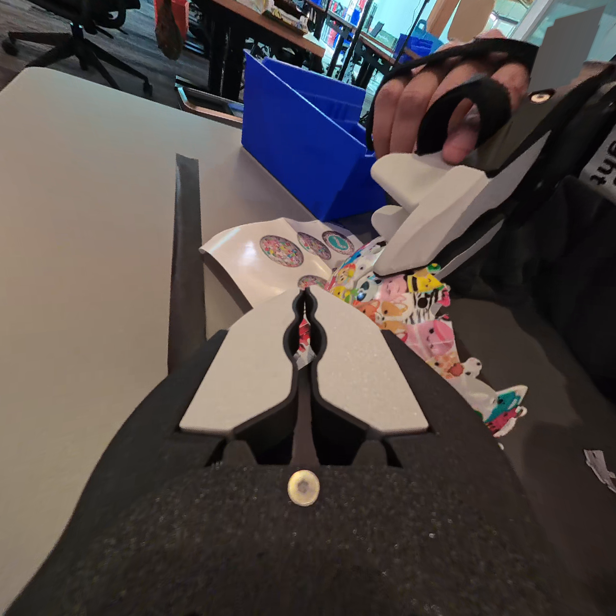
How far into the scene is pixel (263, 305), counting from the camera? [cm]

Approximately 10.9 cm.

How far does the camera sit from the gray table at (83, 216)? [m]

Approximately 0.207 m.

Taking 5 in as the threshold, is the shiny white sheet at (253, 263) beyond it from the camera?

Yes.

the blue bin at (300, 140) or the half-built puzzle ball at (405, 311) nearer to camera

The half-built puzzle ball.

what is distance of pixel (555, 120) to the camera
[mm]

Approximately 106 mm.

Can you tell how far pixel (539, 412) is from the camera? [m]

Approximately 0.275 m.

